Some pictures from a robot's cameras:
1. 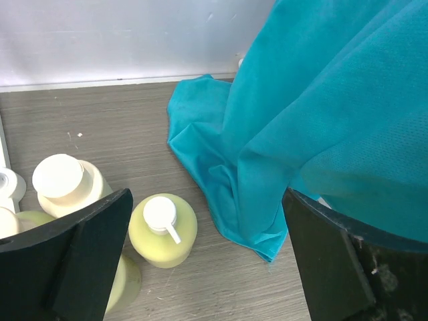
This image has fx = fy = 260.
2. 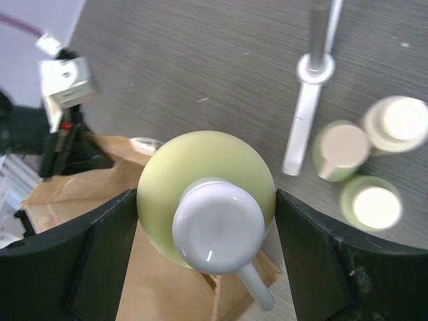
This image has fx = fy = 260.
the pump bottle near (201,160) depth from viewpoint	13.1 cm
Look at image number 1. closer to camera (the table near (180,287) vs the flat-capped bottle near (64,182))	The flat-capped bottle
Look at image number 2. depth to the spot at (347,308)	7.0 cm
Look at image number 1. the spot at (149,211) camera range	24.3 cm
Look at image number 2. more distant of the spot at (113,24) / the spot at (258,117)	The spot at (113,24)
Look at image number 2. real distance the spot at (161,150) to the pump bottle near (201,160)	2.4 cm
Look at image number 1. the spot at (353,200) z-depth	16.3 cm
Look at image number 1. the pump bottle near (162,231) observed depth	24.9 cm
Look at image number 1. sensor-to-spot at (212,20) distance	44.2 cm
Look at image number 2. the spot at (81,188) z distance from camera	40.0 cm
